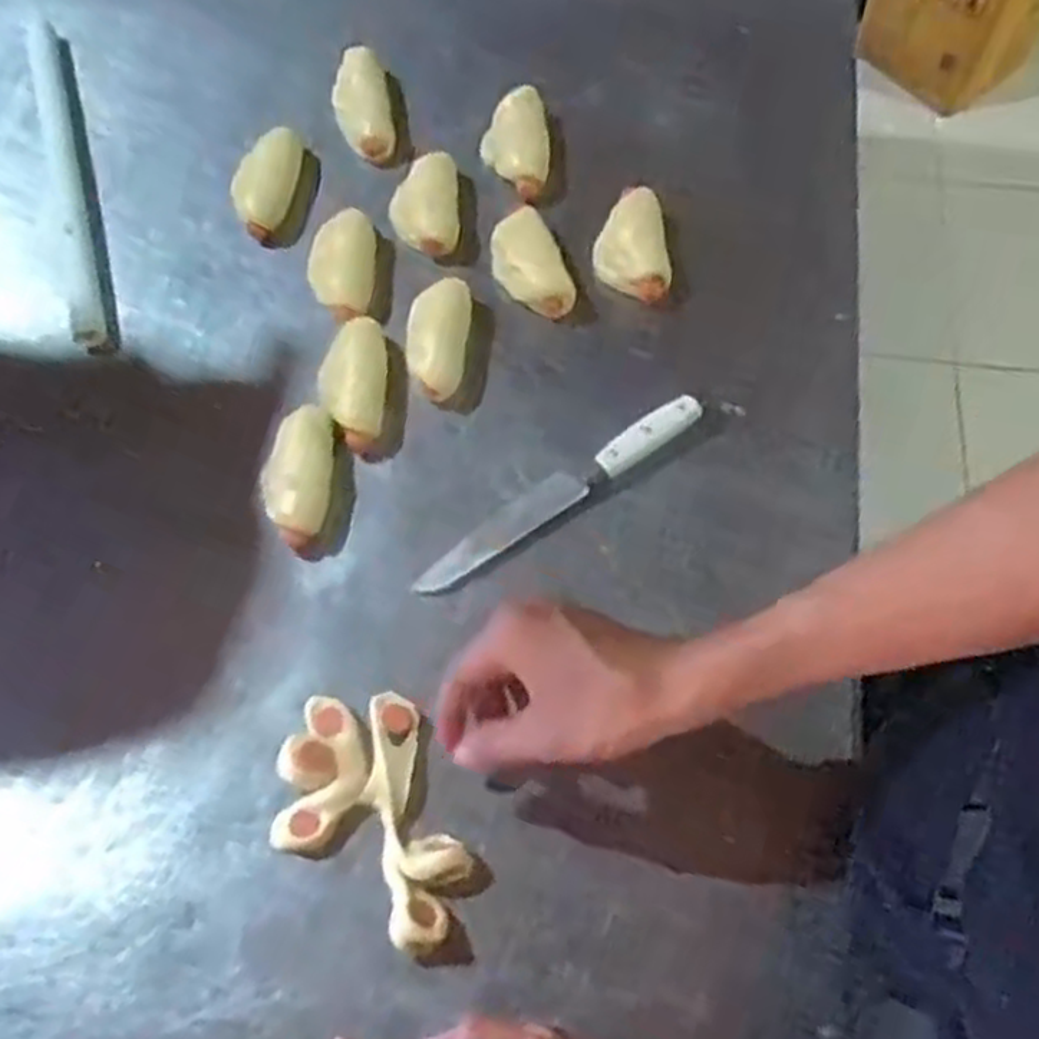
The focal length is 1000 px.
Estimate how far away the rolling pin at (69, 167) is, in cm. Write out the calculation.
Edges: (40, 17), (97, 352)
Physical size: about 24.8 cm
Size in the image = sqrt((97 - 40)^2 + (352 - 17)^2) = 340 px
Depth = focal length * physical size / size in the image = 1000 * 24.8 / 340 = 72.9 cm
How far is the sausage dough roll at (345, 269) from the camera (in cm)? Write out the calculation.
Edges: (345, 208), (342, 318)
Physical size: about 7.6 cm
Size in the image = sqrt((345 - 342)^2 + (318 - 208)^2) = 110 px
Depth = focal length * physical size / size in the image = 1000 * 7.6 / 110 = 69.1 cm
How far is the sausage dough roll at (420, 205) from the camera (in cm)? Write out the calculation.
Edges: (431, 151), (435, 259)
Physical size: about 7.6 cm
Size in the image = sqrt((435 - 431)^2 + (259 - 151)^2) = 108 px
Depth = focal length * physical size / size in the image = 1000 * 7.6 / 108 = 70.4 cm
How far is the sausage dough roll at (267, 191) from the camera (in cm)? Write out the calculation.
Edges: (288, 127), (249, 232)
Physical size: about 8.1 cm
Size in the image = sqrt((288 - 249)^2 + (232 - 127)^2) = 112 px
Depth = focal length * physical size / size in the image = 1000 * 8.1 / 112 = 72.3 cm
